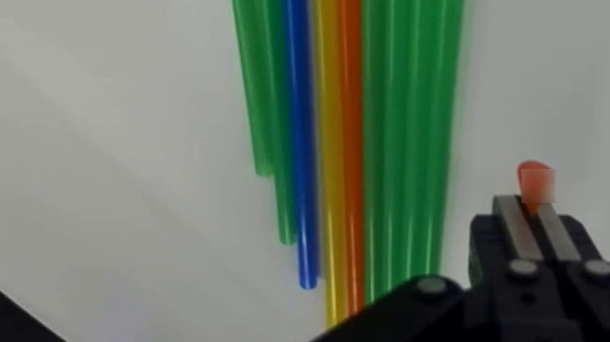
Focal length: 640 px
Between pixel (274, 307) and pixel (244, 12), the one that comes first in depth is pixel (244, 12).
Pixel (337, 52) sits 0.211 metres from the camera.
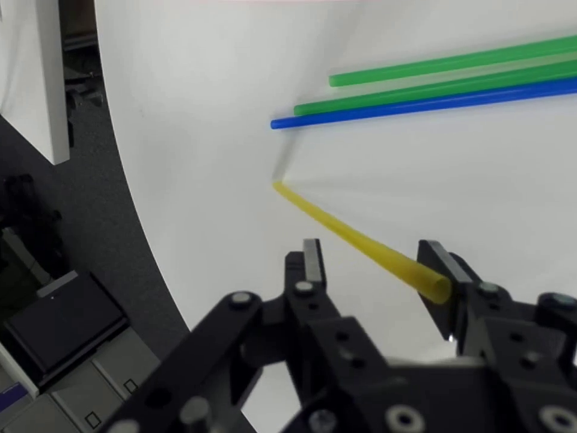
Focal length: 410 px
Between pixel (552, 67) and pixel (237, 199), the one that comes first in depth is pixel (552, 67).
Pixel (173, 147) sits 0.437 metres from the camera.
